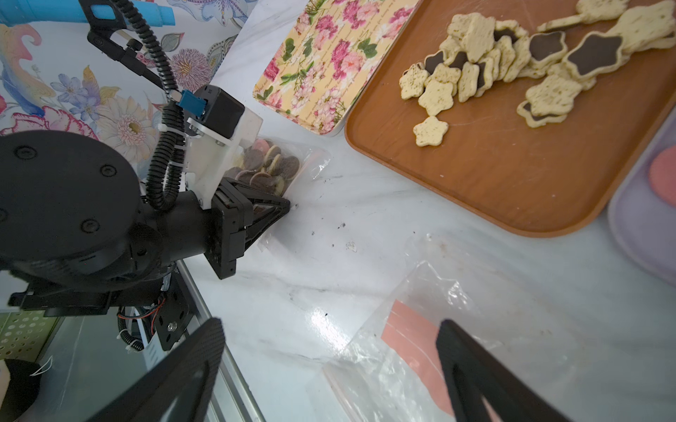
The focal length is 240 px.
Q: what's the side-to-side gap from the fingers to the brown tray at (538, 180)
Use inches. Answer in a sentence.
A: The TCP must translate sideways to align with the brown tray at (538, 180), by 6.1 in right.
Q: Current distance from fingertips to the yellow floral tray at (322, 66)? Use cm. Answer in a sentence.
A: The gap from the gripper tips to the yellow floral tray at (322, 66) is around 34.8 cm.
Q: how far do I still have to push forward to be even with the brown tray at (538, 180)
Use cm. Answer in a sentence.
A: Along where the gripper points, the separation between its tips and the brown tray at (538, 180) is 10.3 cm.
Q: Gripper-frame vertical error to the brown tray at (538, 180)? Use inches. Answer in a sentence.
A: In the gripper frame, the vertical correction needed to align with the brown tray at (538, 180) is 0.9 in up.
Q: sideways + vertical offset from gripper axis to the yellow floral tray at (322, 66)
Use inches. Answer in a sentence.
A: In the tool frame, pointing the fingers straight at the yellow floral tray at (322, 66) calls for a shift of 0.6 in left and 3.9 in up.
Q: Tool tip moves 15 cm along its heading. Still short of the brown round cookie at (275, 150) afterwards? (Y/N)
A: Y
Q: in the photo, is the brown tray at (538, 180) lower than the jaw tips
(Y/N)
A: N.
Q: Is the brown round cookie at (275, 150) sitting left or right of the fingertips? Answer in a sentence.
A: The lateral correction needed for the brown round cookie at (275, 150) is to the left.
